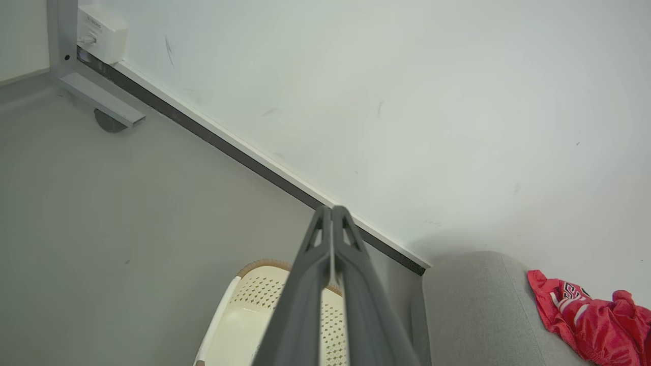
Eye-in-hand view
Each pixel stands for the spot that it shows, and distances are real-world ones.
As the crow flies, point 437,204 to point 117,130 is 84.5 cm.
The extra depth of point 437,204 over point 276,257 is 9.9 cm.
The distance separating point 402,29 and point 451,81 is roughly 15.0 cm.
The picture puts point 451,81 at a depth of 51.9 cm.
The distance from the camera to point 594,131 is 52.6 cm.
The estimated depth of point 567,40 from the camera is 43.9 cm.
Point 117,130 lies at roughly 55.7 cm from the camera.
